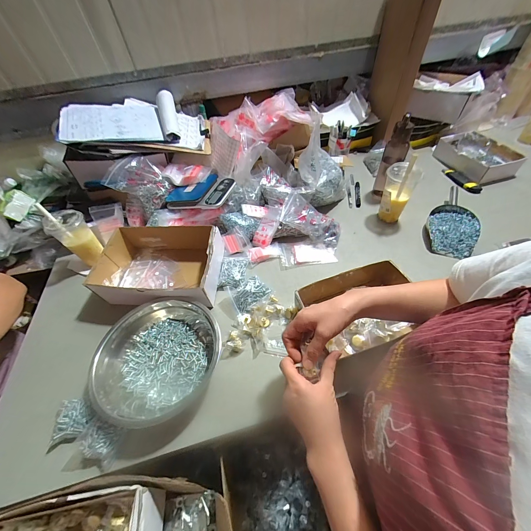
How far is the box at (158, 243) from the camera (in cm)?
64.6
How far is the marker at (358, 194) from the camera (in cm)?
88.3
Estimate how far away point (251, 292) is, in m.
0.604
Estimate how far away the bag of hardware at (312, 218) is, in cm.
72.2
